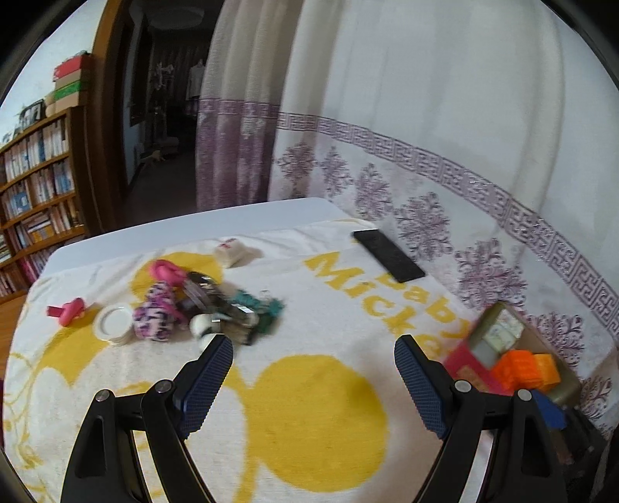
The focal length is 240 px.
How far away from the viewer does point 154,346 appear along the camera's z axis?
22.7 cm

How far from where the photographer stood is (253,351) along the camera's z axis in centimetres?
25.2

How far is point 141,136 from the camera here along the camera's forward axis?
240.0cm

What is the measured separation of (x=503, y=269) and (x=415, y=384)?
30.7 centimetres

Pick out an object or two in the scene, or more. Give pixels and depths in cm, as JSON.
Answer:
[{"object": "towel", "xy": [320, 406], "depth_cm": 21.0}]

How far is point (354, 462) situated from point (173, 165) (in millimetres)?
3744

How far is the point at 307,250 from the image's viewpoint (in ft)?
1.402

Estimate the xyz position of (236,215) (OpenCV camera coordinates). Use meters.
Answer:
(-0.176, -0.131, 0.521)

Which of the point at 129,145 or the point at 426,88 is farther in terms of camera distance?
the point at 129,145

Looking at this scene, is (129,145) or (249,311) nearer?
(249,311)

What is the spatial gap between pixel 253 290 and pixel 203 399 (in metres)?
0.260

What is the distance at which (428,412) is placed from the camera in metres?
0.069

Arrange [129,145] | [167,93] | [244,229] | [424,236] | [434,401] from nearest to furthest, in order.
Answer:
1. [434,401]
2. [424,236]
3. [244,229]
4. [129,145]
5. [167,93]

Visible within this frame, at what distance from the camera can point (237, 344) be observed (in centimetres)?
25.6

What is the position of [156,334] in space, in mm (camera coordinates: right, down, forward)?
(-171, 68, 214)

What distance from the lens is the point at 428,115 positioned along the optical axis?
0.311 m

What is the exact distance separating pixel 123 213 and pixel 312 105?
5.727 feet

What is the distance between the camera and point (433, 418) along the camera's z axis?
65mm
